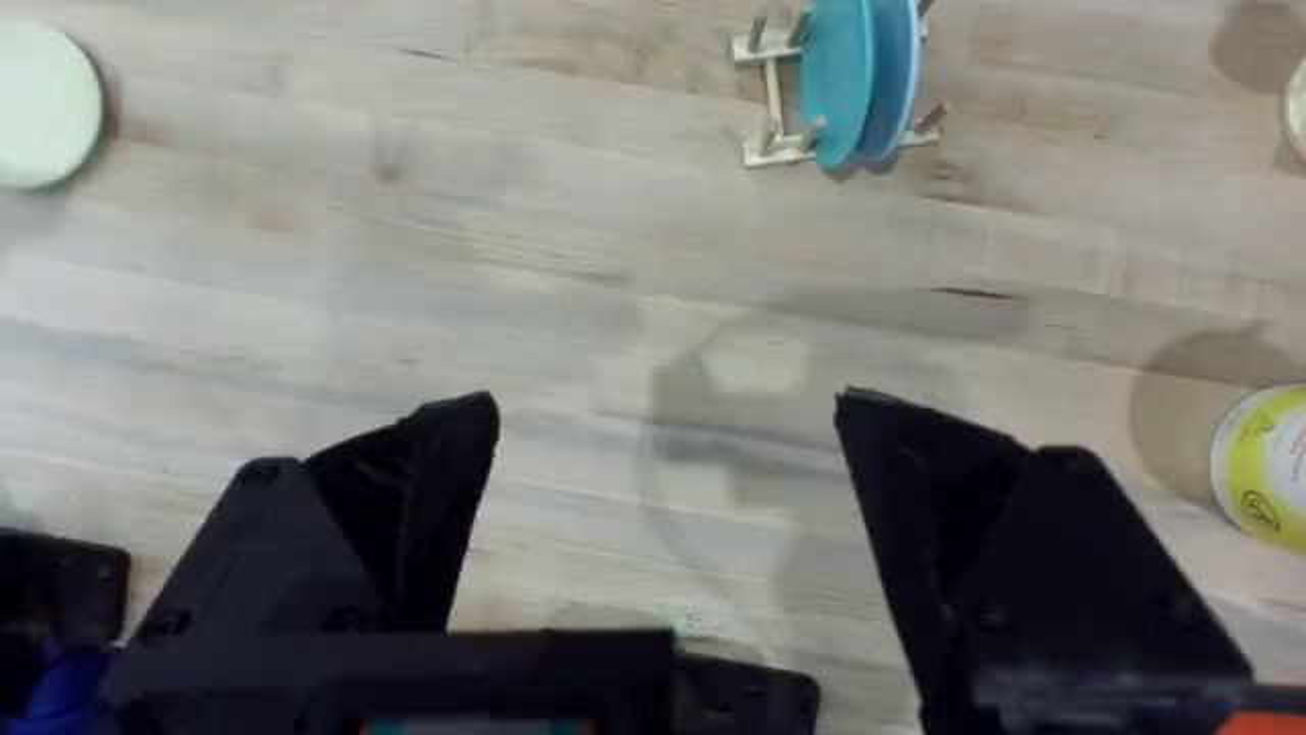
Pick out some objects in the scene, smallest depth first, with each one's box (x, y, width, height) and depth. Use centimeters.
1. blue plate: [859, 0, 63, 161], 40.0 cm
2. blue plate: [800, 0, 75, 169], 42.8 cm
3. yellow and white can: [1210, 384, 96, 169], 45.0 cm

